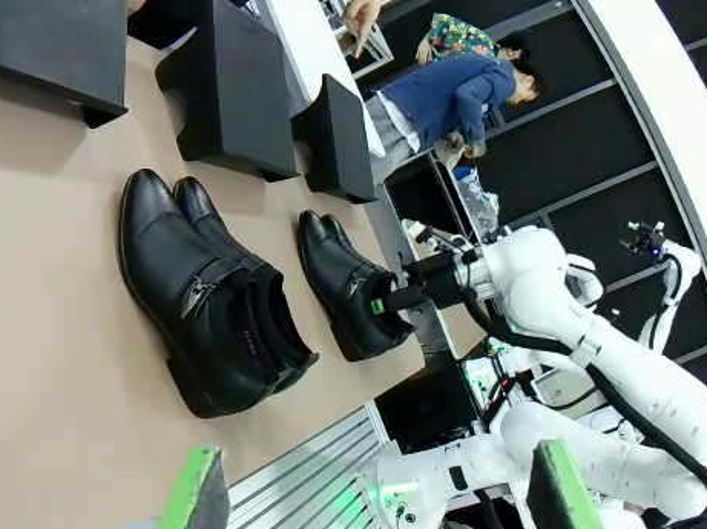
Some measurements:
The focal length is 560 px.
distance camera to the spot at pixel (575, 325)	0.8 meters
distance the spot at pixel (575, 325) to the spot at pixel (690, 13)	4.8 meters
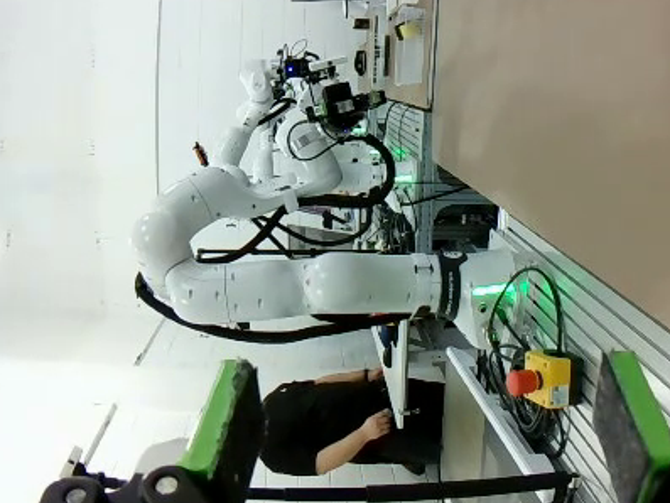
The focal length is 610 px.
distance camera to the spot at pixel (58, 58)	4.1 meters
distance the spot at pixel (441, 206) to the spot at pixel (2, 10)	3.9 meters
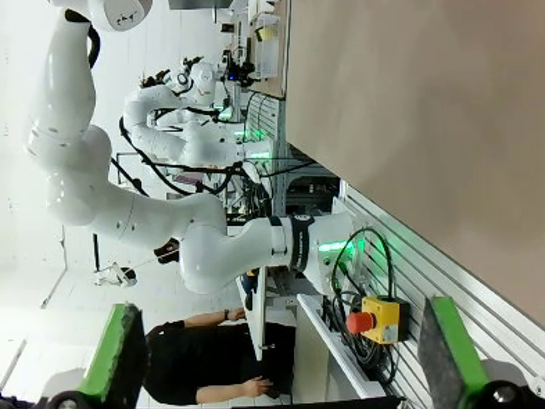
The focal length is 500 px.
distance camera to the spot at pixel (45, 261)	4.4 meters
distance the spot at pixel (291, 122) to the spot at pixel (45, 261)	3.9 meters
